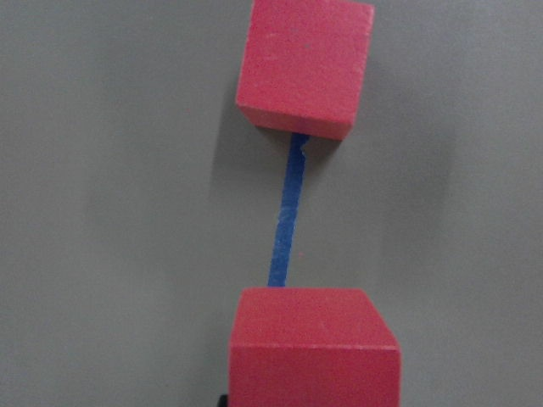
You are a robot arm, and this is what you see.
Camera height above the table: 8.4 in.
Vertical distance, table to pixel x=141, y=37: 0.0 in.
